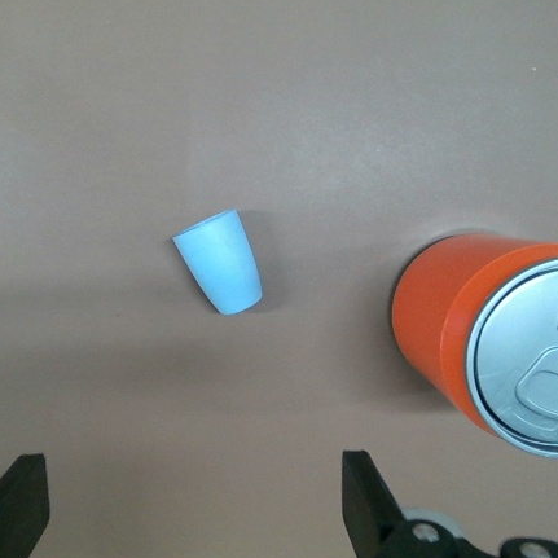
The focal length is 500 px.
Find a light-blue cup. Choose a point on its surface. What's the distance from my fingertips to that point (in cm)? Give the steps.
Where the fingertips would meet: at (195, 460), depth ~ 16.4 cm
Light-blue cup: at (215, 249), depth ~ 53.8 cm
Ahead = object depth - fingertip depth = 53.8 - 16.4 = 37.4 cm
Right of the fingertips ~ -0.3 cm
Down from the fingertips ~ -9.0 cm
Total distance = sqrt(ahead**2 + right**2 + down**2) = sqrt(37.4**2 + (-0.3)**2 + (-9.0)**2) = 38.5 cm
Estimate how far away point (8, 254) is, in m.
0.617
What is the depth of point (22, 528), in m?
0.131
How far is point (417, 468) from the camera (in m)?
0.622
